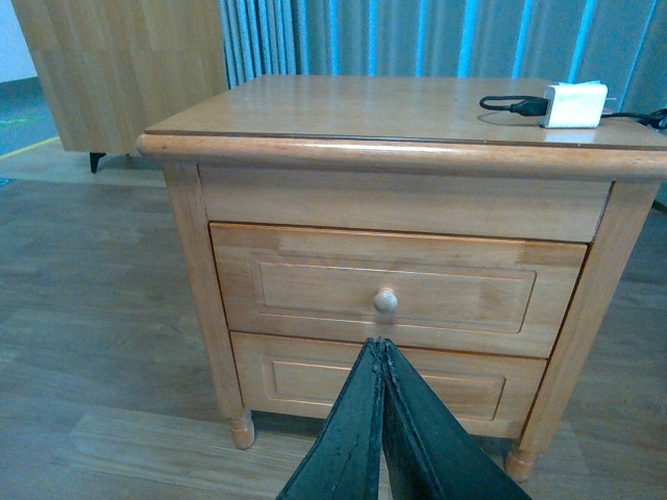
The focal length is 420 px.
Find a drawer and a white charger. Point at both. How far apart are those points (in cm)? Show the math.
Drawer: pixel (471, 294), depth ≈ 42.0 cm
White charger: pixel (575, 103), depth ≈ 35.7 cm
Difference in the image plane ≈ 18.6 cm
Depth difference = 42.0 - 35.7 = 6.3 cm
Total distance = √(difference in the image plane² + depth difference²) = √(18.6² + 6.3²) = 19.6 cm
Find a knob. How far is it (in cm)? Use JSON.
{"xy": [386, 301], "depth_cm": 41.9}
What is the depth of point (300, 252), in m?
0.424
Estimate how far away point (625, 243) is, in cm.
37.2
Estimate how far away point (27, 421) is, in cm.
68.4
